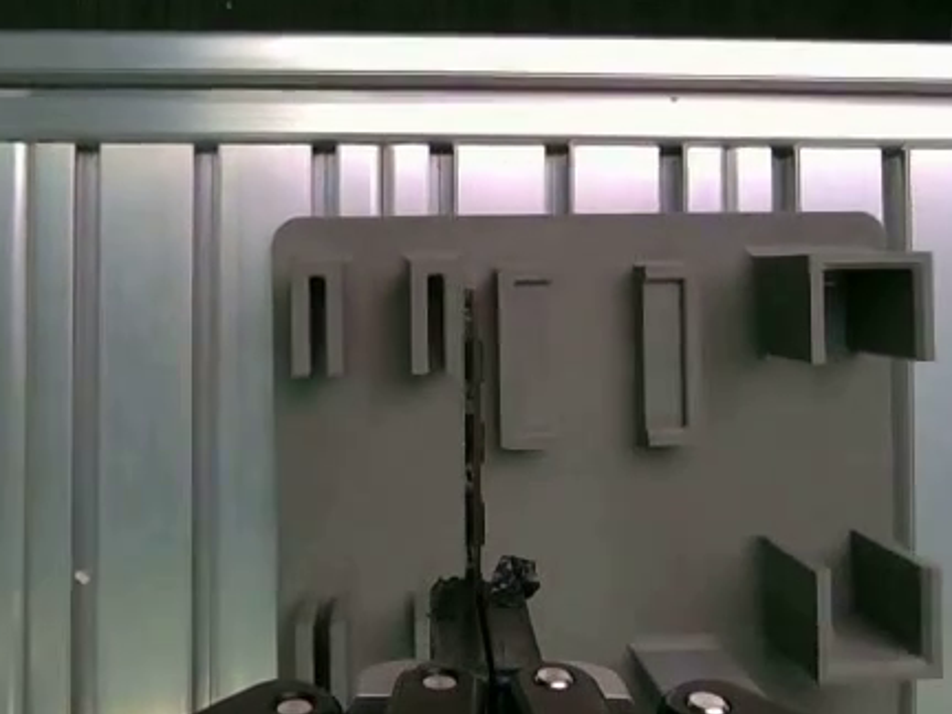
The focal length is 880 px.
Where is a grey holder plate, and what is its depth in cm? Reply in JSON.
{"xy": [695, 419], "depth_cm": 27.8}
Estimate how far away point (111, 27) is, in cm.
109.1
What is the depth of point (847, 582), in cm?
28.9
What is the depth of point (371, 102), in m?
0.295
